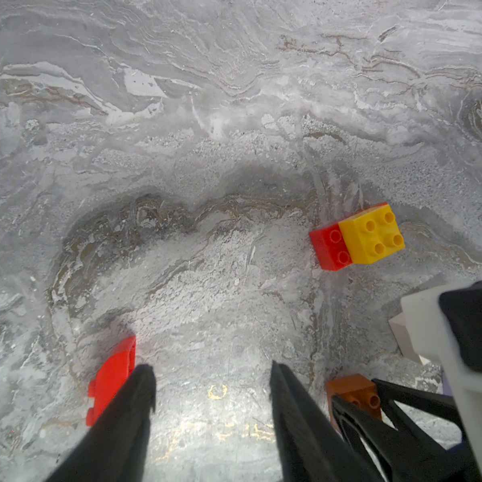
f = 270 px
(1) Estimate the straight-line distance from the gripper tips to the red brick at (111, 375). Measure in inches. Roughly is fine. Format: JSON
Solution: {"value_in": 4}
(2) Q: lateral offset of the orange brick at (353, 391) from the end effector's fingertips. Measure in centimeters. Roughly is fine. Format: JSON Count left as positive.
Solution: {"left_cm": -10}
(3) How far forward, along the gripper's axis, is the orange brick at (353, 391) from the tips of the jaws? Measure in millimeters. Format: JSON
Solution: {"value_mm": 63}
